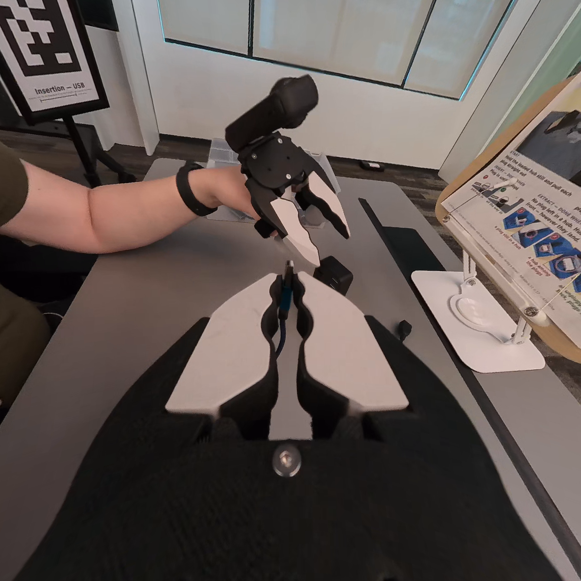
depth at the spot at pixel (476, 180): 396 mm
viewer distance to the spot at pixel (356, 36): 2191 mm
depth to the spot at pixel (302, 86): 196 mm
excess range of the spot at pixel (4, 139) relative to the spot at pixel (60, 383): 1764 mm
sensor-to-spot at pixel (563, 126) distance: 314 mm
